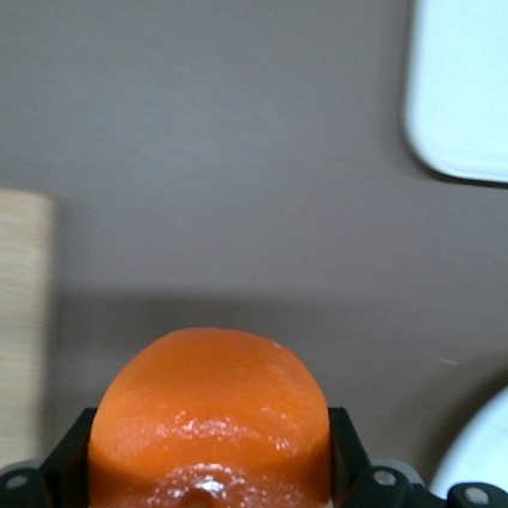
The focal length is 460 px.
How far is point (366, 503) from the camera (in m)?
0.099
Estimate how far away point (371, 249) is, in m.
0.277
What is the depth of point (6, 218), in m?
0.237
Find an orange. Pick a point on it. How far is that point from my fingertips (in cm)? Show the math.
Where the fingertips would meet: pixel (214, 425), depth ≈ 16.4 cm
Orange: pixel (209, 439), depth ≈ 11.6 cm
Forward = object depth - fingertip depth = 11.6 - 16.4 = -4.8 cm
Right of the fingertips ≈ 0.2 cm
Down from the fingertips ≈ -1.5 cm
Total distance = sqrt(forward^2 + right^2 + down^2) = sqrt((-4.8)^2 + 0.2^2 + (-1.5)^2) = 5.0 cm
